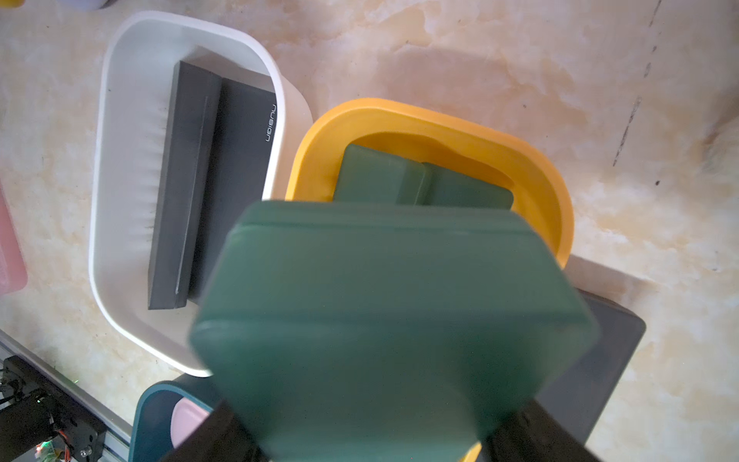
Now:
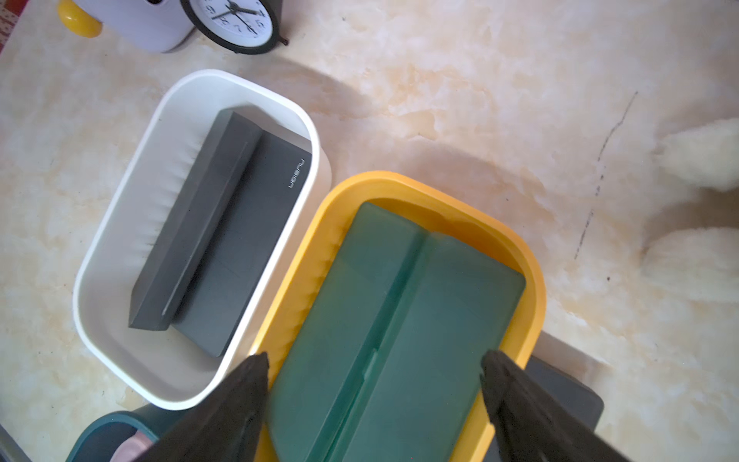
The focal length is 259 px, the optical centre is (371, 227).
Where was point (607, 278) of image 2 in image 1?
[656, 183]
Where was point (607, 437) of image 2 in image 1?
[647, 355]
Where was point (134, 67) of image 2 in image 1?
[80, 35]
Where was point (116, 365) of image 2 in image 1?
[147, 344]
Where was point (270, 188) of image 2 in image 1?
[246, 146]
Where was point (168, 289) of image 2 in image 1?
[173, 269]
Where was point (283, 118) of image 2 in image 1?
[239, 57]
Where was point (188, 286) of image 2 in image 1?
[193, 262]
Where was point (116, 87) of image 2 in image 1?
[71, 63]
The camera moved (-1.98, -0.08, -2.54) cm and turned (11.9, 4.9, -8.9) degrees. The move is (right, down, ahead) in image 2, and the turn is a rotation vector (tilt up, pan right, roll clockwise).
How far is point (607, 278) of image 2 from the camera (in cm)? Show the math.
Same point in image 1: (656, 183)
Lens distortion: small
With the camera's turn undone = (656, 183) rotated by (-11.9, -4.9, 8.9) degrees = (611, 278)
Shift in x = 611 - 607 = 4 px, too small to triangulate
Estimated depth ≈ 21.4 cm
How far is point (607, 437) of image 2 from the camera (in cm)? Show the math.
Same point in image 1: (647, 355)
Lens distortion: small, but non-square pixels can throw off triangulation
Estimated depth ≈ 20.2 cm
